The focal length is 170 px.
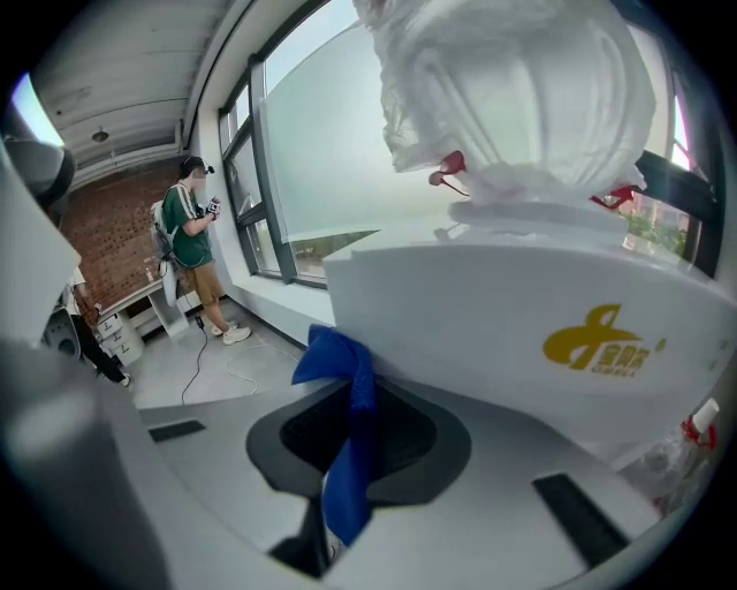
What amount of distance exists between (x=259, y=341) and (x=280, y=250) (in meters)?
0.866

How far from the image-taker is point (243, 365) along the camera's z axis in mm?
1216

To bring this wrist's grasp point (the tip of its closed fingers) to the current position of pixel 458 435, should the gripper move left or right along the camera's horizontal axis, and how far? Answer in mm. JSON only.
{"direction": "right", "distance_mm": 40}

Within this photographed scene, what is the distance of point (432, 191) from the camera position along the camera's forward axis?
0.649 metres

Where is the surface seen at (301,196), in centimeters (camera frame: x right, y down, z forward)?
(-46.2, -67.5, 109.9)

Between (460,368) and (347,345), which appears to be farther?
(347,345)

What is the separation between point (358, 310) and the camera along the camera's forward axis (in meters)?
0.098

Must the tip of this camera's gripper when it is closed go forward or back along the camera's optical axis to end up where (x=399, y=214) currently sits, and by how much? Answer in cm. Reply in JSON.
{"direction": "forward", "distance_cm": 68.0}

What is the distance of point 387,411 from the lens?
84 millimetres

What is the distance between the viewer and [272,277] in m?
1.763

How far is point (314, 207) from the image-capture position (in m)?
1.078

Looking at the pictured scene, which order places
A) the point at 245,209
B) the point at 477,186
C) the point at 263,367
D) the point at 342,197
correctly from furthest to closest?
the point at 245,209 > the point at 263,367 > the point at 342,197 > the point at 477,186

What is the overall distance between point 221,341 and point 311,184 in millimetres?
1805

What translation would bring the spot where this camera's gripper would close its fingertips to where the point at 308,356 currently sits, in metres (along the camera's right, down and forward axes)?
(-0.034, -0.008, 0.008)

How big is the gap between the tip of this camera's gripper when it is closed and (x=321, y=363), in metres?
0.024

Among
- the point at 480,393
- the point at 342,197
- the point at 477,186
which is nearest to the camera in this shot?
the point at 480,393

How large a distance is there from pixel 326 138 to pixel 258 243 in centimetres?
152.1

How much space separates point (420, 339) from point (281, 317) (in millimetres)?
1382

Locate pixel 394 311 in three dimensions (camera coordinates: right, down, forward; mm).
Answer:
(13, 9, 83)

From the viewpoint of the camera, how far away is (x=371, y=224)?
0.902 m

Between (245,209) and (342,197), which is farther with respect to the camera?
(245,209)

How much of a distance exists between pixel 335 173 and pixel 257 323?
5.561 ft

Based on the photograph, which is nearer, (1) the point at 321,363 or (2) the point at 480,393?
(2) the point at 480,393

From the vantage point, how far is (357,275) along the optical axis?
0.297 feet

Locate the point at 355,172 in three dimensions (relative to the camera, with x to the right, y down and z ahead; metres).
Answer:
(-0.060, -0.628, 0.808)

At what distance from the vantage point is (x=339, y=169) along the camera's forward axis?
2.790 ft

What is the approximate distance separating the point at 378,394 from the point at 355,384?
0.048 ft
